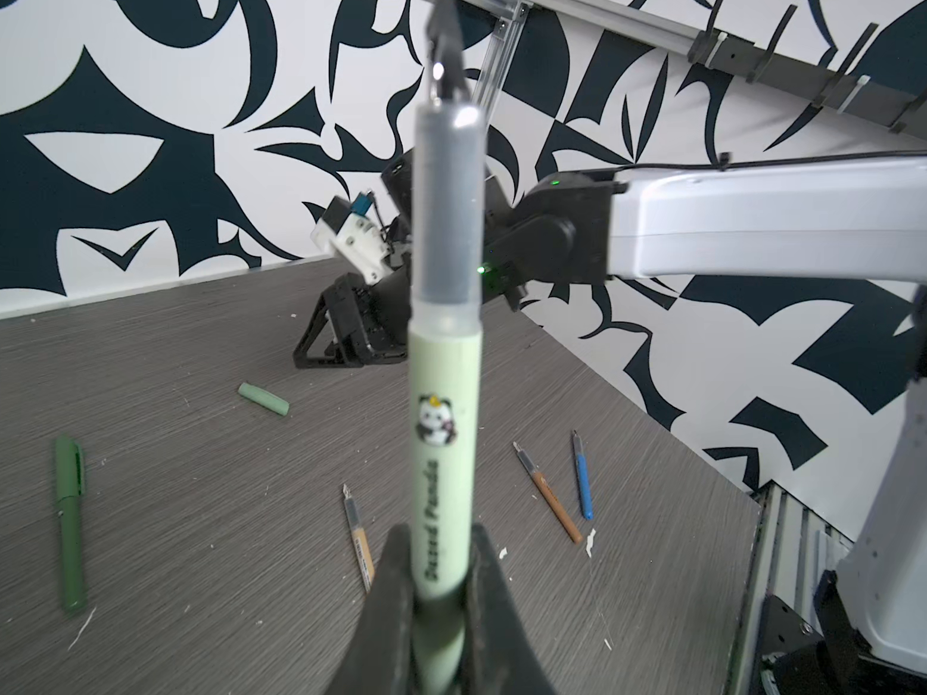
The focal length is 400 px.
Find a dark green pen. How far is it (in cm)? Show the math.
Pixel: (68, 453)
Edge pixels: (69, 437), (73, 612)
Span in the image = √((73 − 69)² + (612 − 437)²) = 175 px
Real span ≈ 13.4 cm
Distance = focal length × real span / span in the image = 400 × 13.4 / 175 = 30.6 cm
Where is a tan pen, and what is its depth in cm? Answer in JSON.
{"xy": [524, 458], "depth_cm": 49.5}
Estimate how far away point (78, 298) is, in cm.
49.8
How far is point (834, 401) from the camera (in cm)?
54.3
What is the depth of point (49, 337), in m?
0.426
